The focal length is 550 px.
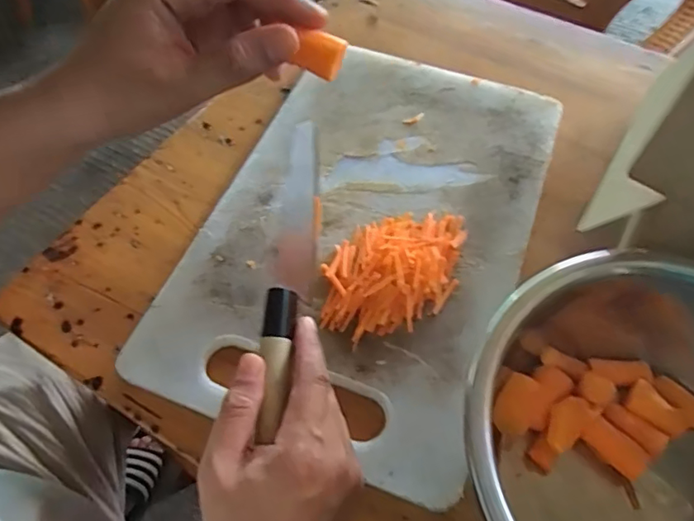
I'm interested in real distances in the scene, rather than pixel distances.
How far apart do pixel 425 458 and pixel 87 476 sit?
362 mm

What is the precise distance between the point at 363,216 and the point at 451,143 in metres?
0.119

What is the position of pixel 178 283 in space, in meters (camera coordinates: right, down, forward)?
(-0.130, 0.018, 0.422)

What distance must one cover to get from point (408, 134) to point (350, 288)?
0.181m

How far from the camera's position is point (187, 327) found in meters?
0.400

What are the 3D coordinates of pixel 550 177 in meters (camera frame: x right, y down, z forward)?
(0.184, -0.075, 0.503)

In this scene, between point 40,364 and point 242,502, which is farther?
point 40,364

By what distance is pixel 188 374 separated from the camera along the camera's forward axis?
1.247 feet

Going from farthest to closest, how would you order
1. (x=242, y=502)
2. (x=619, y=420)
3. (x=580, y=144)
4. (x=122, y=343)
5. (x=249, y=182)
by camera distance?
(x=580, y=144), (x=249, y=182), (x=122, y=343), (x=619, y=420), (x=242, y=502)

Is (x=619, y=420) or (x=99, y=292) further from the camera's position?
(x=99, y=292)

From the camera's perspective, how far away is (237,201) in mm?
466

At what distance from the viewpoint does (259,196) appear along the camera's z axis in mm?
469

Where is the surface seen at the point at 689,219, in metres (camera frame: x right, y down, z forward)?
(0.223, -0.027, 0.365)

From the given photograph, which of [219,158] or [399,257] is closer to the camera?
[399,257]

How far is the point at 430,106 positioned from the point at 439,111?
0.010 meters

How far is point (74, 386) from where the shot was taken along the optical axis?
56.1 centimetres

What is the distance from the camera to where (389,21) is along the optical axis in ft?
2.057

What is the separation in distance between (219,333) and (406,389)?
14.0 centimetres

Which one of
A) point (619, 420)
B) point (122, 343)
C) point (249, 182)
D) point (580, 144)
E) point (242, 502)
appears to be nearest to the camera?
point (242, 502)

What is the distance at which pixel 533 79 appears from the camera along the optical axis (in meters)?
0.591

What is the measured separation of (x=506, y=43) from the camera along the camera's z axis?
612 millimetres

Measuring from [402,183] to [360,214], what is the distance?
51 mm

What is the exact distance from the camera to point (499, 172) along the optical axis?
491 millimetres
